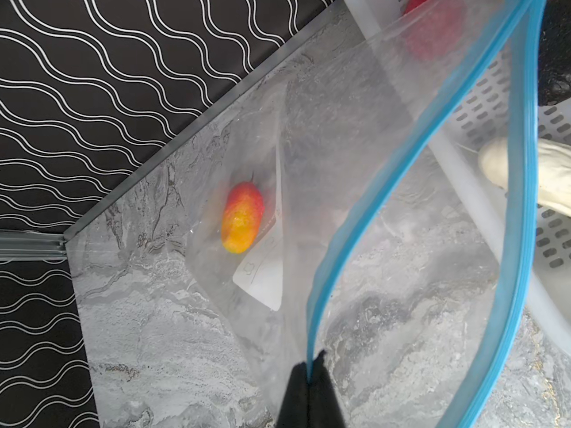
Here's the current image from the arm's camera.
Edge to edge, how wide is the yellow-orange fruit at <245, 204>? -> 5.0 cm
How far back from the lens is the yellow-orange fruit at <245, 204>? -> 36.9 cm
